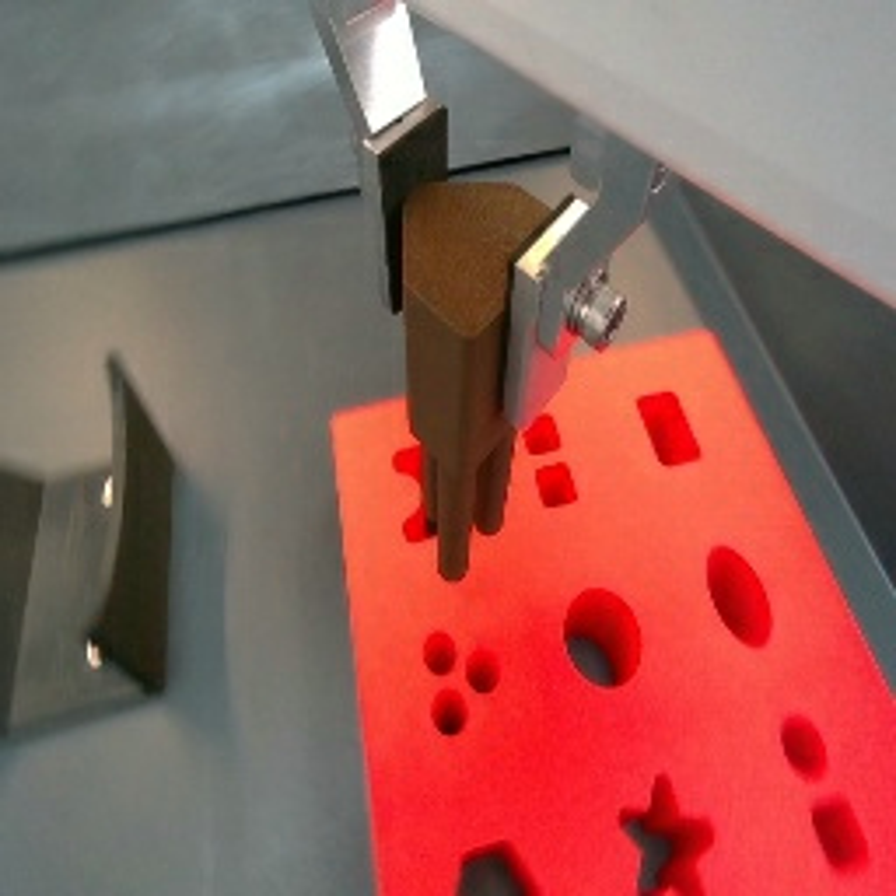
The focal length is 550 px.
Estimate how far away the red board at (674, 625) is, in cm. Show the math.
True span ~ 22.8 cm
Edges: (358, 657), (846, 608)
Span in the image = sqrt((846 - 358)**2 + (657 - 608)**2) = 490 px
Depth = focal length * true span / span in the image = 550 * 22.8 / 490 = 25.6 cm
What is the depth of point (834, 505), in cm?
33.2
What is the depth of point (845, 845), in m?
0.223
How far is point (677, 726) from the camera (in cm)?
23.3
